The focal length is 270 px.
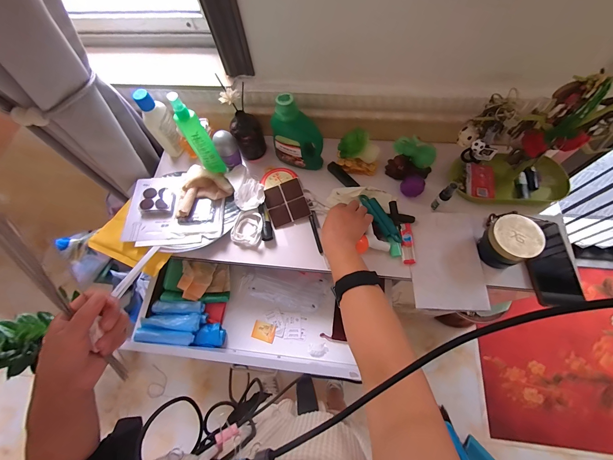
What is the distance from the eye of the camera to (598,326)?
127.1 centimetres

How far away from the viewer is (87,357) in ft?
1.010

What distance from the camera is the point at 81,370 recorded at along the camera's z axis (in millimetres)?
303

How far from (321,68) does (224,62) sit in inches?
7.70

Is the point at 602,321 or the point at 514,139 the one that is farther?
the point at 602,321

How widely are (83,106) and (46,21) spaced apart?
5.20 inches

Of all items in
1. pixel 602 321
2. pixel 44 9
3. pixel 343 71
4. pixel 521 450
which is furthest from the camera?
pixel 602 321

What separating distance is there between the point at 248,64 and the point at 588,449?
1.915 metres

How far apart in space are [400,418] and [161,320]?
509mm

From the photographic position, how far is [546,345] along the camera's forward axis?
1.241 meters

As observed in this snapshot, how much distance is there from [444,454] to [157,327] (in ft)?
1.767

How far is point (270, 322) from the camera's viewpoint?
2.038 feet

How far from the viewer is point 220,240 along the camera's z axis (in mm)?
563

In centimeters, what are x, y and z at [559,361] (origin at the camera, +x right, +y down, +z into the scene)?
(117.5, 61.4, 123.8)

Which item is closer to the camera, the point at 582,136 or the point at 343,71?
the point at 582,136

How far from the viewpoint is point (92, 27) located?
1.732ft

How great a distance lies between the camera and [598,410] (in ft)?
3.885

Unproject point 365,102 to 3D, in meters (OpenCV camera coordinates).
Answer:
(0.122, -0.265, 0.551)

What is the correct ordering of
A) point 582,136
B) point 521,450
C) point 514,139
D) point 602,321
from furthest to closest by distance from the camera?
1. point 602,321
2. point 521,450
3. point 514,139
4. point 582,136

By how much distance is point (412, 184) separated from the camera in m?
0.559

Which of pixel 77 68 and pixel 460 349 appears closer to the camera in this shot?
pixel 77 68

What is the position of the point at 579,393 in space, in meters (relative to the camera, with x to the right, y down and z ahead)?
(1.233, 0.738, 1.202)

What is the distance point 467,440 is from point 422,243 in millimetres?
1150
